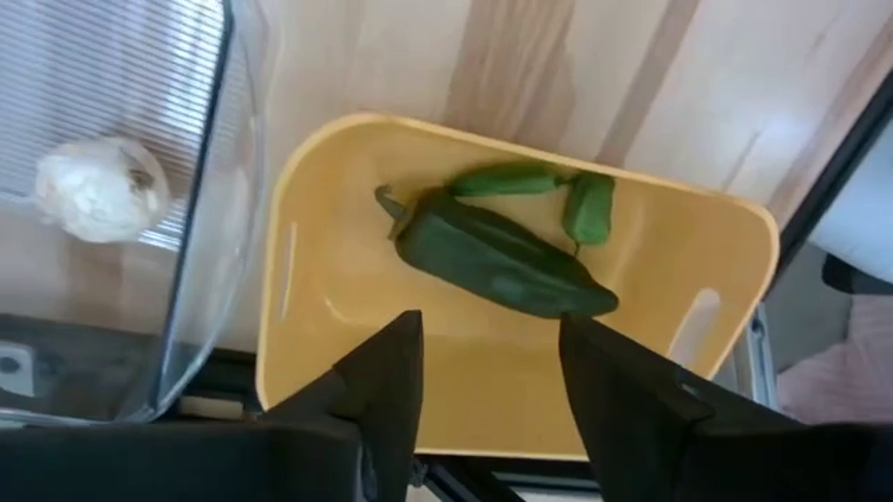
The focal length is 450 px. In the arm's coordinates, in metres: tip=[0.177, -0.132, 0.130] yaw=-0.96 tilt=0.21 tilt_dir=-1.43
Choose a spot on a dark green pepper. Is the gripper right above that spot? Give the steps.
Dark green pepper: pixel (461, 241)
Going straight down, the gripper lands at: (427, 192)
Error right in the image ≈ 0.014 m
Error up in the image ≈ -0.021 m
Image right, in the arm's axes = (cos(yaw), sin(yaw)) = (cos(-0.96), sin(-0.96)) = (0.574, -0.819)
Image up, in the arm's axes = (-sin(yaw), cos(yaw)) = (0.819, 0.574)
Move = error right × image right + error up × image up = 0.014 × (0.574, -0.819) + (-0.021) × (0.819, 0.574) = (-0.009, -0.024) m
New position = tip + move = (0.177, -0.132) + (-0.009, -0.024) = (0.168, -0.156) m
Distance to move = √((-0.009)² + (-0.024)²) = 0.026 m
Lined up (within 0.02 m)? 0.026 ≥ 0.02, so no
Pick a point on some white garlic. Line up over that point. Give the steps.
White garlic: pixel (101, 187)
Going straight down, the gripper lands at: (427, 192)
Error right in the image ≈ -0.128 m
Error up in the image ≈ 0.016 m
Image right, in the arm's axes = (cos(yaw), sin(yaw)) = (cos(-0.96), sin(-0.96)) = (0.574, -0.819)
Image up, in the arm's axes = (-sin(yaw), cos(yaw)) = (0.819, 0.574)
Move = error right × image right + error up × image up = -0.128 × (0.574, -0.819) + 0.016 × (0.819, 0.574) = (-0.060, 0.114) m
New position = tip + move = (0.177, -0.132) + (-0.060, 0.114) = (0.117, -0.018) m
Distance to move = √((-0.060)² + 0.114²) = 0.129 m
Lined up already (within 0.02 m)? 0.129 ≥ 0.02, so no
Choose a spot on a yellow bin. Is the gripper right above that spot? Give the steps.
Yellow bin: pixel (684, 262)
Going straight down, the gripper lands at: (427, 192)
Error right in the image ≈ 0.130 m
Error up in the image ≈ -0.038 m
Image right, in the arm's axes = (cos(yaw), sin(yaw)) = (cos(-0.96), sin(-0.96)) = (0.574, -0.819)
Image up, in the arm's axes = (-sin(yaw), cos(yaw)) = (0.819, 0.574)
Move = error right × image right + error up × image up = 0.130 × (0.574, -0.819) + (-0.038) × (0.819, 0.574) = (0.043, -0.128) m
New position = tip + move = (0.177, -0.132) + (0.043, -0.128) = (0.220, -0.260) m
Distance to move = √(0.043² + (-0.128)²) = 0.135 m
Lined up (within 0.02 m)? 0.135 ≥ 0.02, so no
